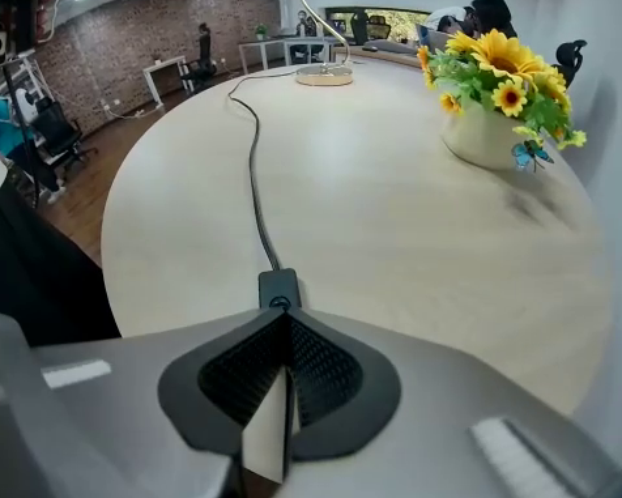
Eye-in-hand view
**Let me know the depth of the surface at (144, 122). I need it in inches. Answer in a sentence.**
The surface at (144, 122) has a depth from the camera of 79.2 in.

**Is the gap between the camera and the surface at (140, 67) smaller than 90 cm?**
No

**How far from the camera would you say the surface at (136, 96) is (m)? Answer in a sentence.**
The surface at (136, 96) sits 2.160 m from the camera.

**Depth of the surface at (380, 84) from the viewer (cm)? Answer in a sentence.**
The estimated depth of the surface at (380, 84) from the camera is 38.6 cm.

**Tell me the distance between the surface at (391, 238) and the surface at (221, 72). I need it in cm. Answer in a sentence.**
The surface at (391, 238) and the surface at (221, 72) sit about 506.5 cm from each other.

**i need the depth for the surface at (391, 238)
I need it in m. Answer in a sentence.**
In camera coordinates, the surface at (391, 238) has a depth of 0.153 m.

